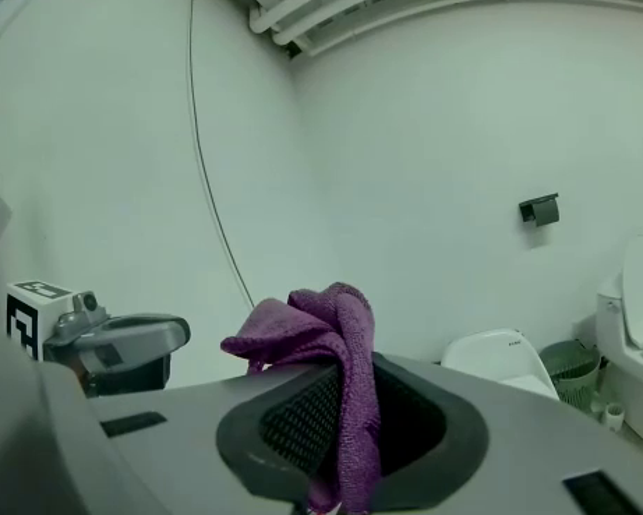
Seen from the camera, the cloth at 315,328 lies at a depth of 10.2 centimeters.
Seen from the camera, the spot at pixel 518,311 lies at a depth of 79.4 centimeters.
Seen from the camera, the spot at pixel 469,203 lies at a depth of 87.7 centimeters.
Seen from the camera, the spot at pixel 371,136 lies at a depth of 108.3 centimeters.
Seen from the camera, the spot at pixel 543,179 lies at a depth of 66.5 centimeters.
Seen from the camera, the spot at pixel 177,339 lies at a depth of 17.4 centimeters.
